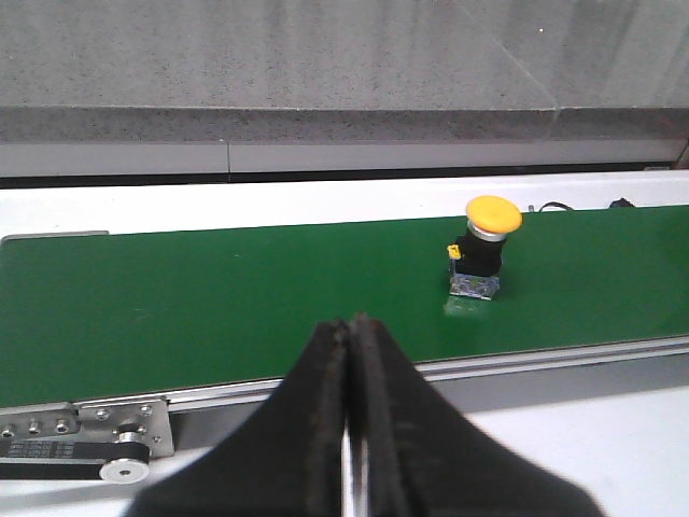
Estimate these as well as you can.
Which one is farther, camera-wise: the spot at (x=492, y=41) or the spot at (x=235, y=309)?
spot at (x=492, y=41)
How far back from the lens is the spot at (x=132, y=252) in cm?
40.5
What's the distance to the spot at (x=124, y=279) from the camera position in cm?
38.4
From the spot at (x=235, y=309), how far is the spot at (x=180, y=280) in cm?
5.0
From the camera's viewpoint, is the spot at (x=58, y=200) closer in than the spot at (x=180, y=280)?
No
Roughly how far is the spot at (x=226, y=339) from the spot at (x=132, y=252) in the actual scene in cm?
11.4
